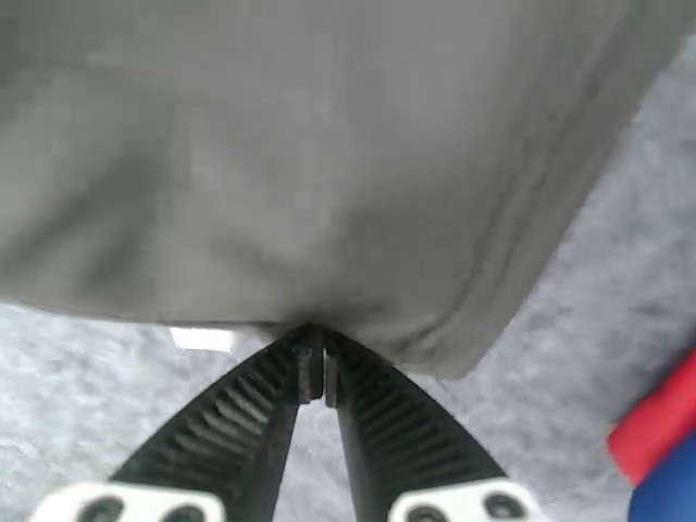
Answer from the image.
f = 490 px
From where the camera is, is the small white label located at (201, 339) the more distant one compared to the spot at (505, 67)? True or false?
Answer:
True.
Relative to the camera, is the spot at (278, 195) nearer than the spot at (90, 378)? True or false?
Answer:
True.
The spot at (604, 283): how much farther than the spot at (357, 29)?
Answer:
Around 26 millimeters.
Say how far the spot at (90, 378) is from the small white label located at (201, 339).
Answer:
Around 46 millimeters.
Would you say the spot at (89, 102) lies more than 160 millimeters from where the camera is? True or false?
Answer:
False.
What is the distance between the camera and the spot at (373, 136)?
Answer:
Around 118 millimeters.
